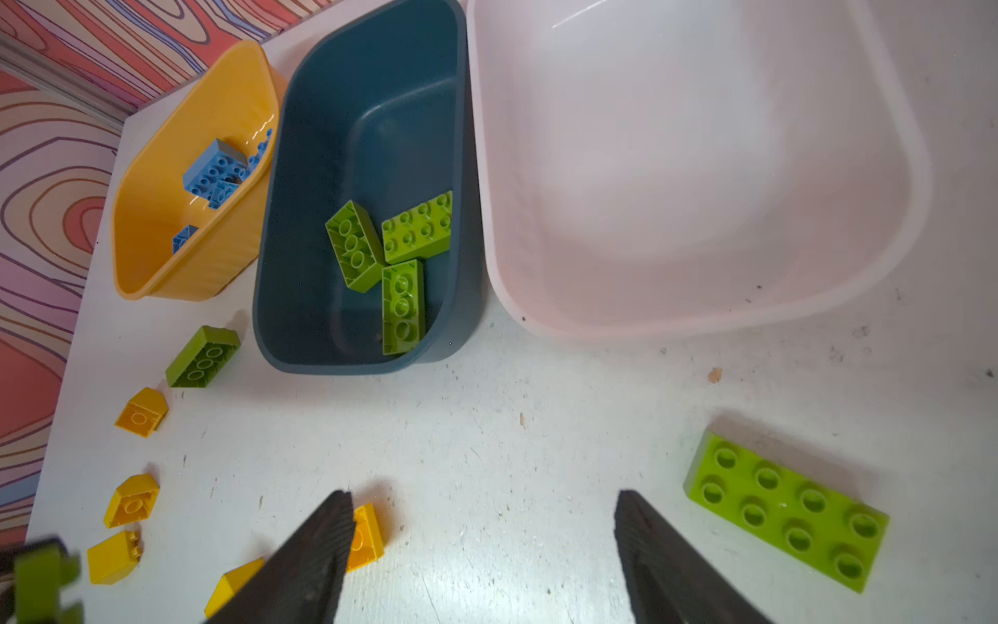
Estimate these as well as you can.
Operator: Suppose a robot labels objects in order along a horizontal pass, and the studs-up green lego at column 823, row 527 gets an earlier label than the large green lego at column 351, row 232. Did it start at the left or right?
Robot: right
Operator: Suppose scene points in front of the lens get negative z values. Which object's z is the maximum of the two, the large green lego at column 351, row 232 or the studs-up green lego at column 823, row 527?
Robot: the studs-up green lego
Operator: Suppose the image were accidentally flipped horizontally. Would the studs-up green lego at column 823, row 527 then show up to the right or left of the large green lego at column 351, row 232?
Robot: left
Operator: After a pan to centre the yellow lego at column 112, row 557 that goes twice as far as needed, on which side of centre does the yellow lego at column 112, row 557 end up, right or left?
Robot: right
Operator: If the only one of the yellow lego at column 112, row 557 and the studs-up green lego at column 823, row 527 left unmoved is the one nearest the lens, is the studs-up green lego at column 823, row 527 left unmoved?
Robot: yes
